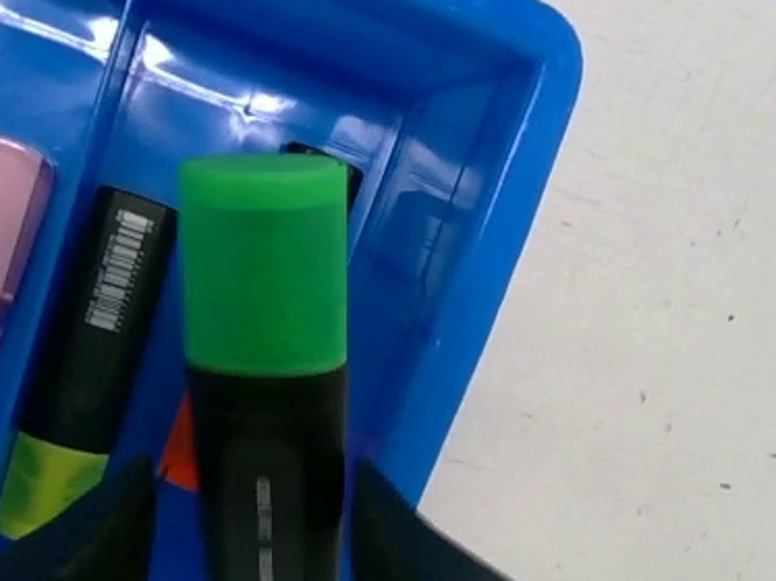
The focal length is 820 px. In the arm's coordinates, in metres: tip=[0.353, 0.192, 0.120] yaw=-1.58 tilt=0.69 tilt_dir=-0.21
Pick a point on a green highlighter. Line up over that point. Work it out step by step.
Green highlighter: pixel (264, 223)
Going straight down, the gripper lands at: (250, 476)
Error right in the picture ≈ -0.001 m
Error up in the picture ≈ 0.046 m
Picture right, in the arm's axes = (cos(yaw), sin(yaw)) = (cos(-1.58), sin(-1.58)) = (-0.009, -1.000)
Picture up, in the arm's axes = (-sin(yaw), cos(yaw)) = (1.000, -0.009)
Move = error right · picture right + error up · picture up = -0.001 · (-0.009, -1.000) + 0.046 · (1.000, -0.009) = (0.046, 0.001) m
Target = tip + move = (0.353, 0.192) + (0.046, 0.001) = (0.399, 0.193) m
Length of the move = √(0.046² + 0.001²) = 0.046 m
Lined up to begin with (within 0.02 m)? 0.046 ≥ 0.02, so no
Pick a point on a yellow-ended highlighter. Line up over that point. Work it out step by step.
Yellow-ended highlighter: pixel (88, 353)
Going straight down, the gripper lands at: (250, 476)
Error right in the picture ≈ -0.035 m
Error up in the picture ≈ 0.008 m
Picture right, in the arm's axes = (cos(yaw), sin(yaw)) = (cos(-1.58), sin(-1.58)) = (-0.009, -1.000)
Picture up, in the arm's axes = (-sin(yaw), cos(yaw)) = (1.000, -0.009)
Move = error right · picture right + error up · picture up = -0.035 · (-0.009, -1.000) + 0.008 · (1.000, -0.009) = (0.008, 0.035) m
Target = tip + move = (0.353, 0.192) + (0.008, 0.035) = (0.361, 0.227) m
Length of the move = √(0.008² + 0.035²) = 0.036 m
Lined up to begin with (within 0.02 m)? 0.036 ≥ 0.02, so no
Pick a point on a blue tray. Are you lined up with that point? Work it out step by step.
Blue tray: pixel (125, 21)
Going straight down, the gripper lands at: (250, 476)
Error right in the picture ≈ -0.022 m
Error up in the picture ≈ 0.090 m
Picture right, in the arm's axes = (cos(yaw), sin(yaw)) = (cos(-1.58), sin(-1.58)) = (-0.009, -1.000)
Picture up, in the arm's axes = (-sin(yaw), cos(yaw)) = (1.000, -0.009)
Move = error right · picture right + error up · picture up = -0.022 · (-0.009, -1.000) + 0.090 · (1.000, -0.009) = (0.090, 0.021) m
Target = tip + move = (0.353, 0.192) + (0.090, 0.021) = (0.443, 0.213) m
Length of the move = √(0.090² + 0.021²) = 0.092 m
Lined up (within 0.02 m)? 0.092 ≥ 0.02, so no
